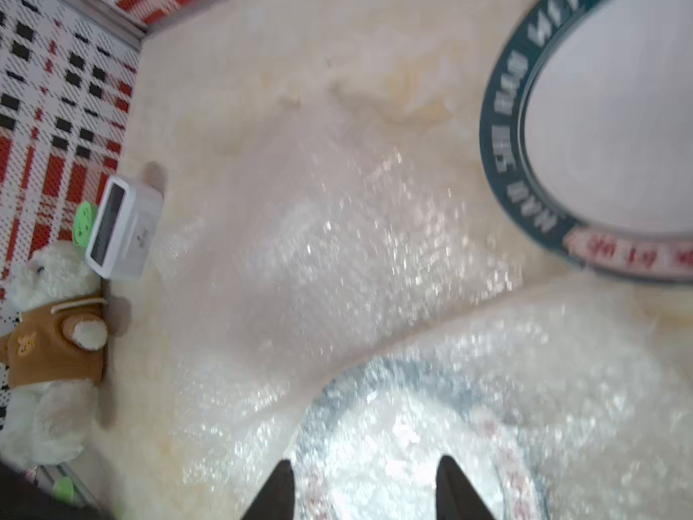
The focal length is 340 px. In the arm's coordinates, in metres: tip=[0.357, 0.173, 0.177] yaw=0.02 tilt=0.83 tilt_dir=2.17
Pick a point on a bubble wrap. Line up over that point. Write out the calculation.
Bubble wrap: at (343, 274)
Spot straight below the gripper: (481, 415)
Gap right in the picture ≈ -0.113 m
Gap up in the picture ≈ 0.106 m
Picture right, in the arm's axes = (cos(yaw), sin(yaw)) = (cos(0.02), sin(0.02)) = (1.000, 0.020)
Picture up, in the arm's axes = (-sin(yaw), cos(yaw)) = (-0.020, 1.000)
Move = gap right × picture right + gap up × picture up = -0.113 × (1.000, 0.020) + 0.106 × (-0.020, 1.000) = (-0.115, 0.104) m
New position = tip + move = (0.357, 0.173) + (-0.115, 0.104) = (0.242, 0.277) m
Distance to move = √((-0.115)² + 0.104²) = 0.155 m
Already lined up (within 0.02 m)? 0.155 ≥ 0.02, so no
